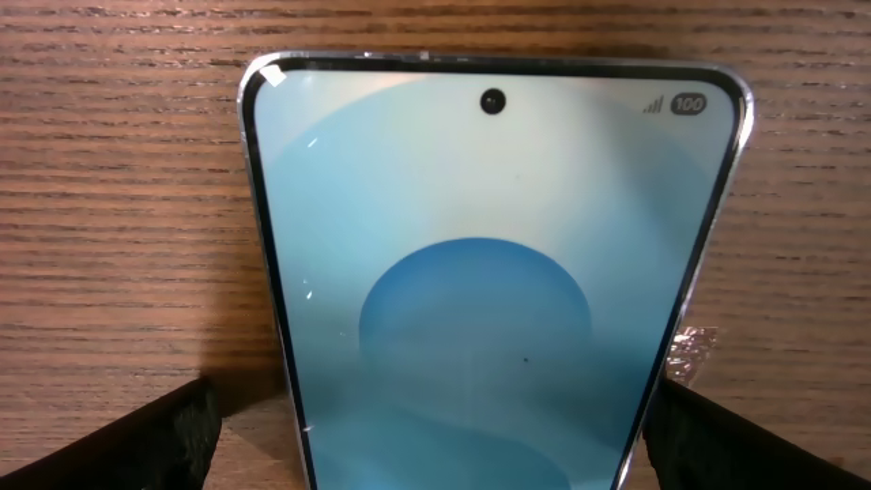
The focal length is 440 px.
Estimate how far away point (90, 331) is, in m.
0.089
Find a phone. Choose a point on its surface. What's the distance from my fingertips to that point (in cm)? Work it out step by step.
Where the fingertips would meet: pixel (431, 402), depth ≈ 9.5 cm
Phone: pixel (487, 189), depth ≈ 6.5 cm
Forward = object depth - fingertip depth = 6.5 - 9.5 = -3.0 cm
Right of the fingertips ≈ 0.9 cm
Down from the fingertips ≈ -4.2 cm
Total distance = √(forward² + right² + down²) = √((-3.0)² + 0.9² + (-4.2)²) = 5.2 cm
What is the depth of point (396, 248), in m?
0.070
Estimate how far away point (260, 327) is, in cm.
8.8
